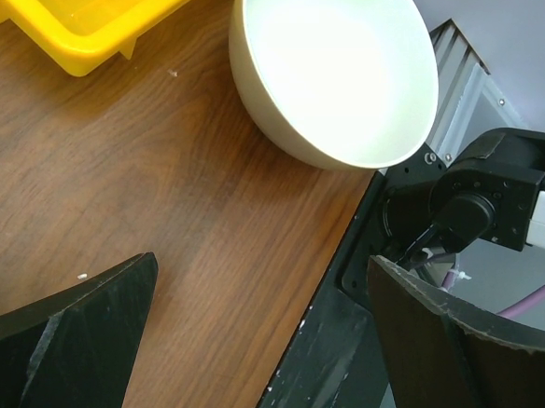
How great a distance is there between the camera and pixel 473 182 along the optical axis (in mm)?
253

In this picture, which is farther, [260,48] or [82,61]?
[260,48]

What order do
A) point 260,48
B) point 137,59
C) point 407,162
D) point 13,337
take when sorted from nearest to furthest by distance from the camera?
point 13,337 < point 137,59 < point 260,48 < point 407,162

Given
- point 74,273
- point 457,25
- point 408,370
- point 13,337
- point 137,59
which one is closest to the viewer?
point 13,337

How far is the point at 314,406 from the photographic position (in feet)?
0.981

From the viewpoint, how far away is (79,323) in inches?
3.64

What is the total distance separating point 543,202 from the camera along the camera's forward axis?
0.747 ft

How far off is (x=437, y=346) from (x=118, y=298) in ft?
0.305

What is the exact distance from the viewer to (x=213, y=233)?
0.284 m

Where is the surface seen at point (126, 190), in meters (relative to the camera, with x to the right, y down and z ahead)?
(-0.103, -0.010, 0.258)

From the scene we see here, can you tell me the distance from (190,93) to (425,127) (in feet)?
0.626

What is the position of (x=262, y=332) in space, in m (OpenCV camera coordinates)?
(-0.008, 0.103, 0.291)

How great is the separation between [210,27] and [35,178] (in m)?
0.183

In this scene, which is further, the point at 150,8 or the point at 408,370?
the point at 150,8

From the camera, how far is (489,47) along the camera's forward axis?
1.585 ft

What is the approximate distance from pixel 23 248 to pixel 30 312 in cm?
16.5

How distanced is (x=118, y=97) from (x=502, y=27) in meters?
0.473

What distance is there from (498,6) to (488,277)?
33.5 centimetres

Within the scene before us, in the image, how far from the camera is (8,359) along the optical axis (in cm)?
6.9

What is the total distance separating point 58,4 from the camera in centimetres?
25.0

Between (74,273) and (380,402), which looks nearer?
(74,273)

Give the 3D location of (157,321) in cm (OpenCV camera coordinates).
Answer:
(-8.0, 8.2, 25.5)

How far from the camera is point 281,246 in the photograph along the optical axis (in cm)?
31.1
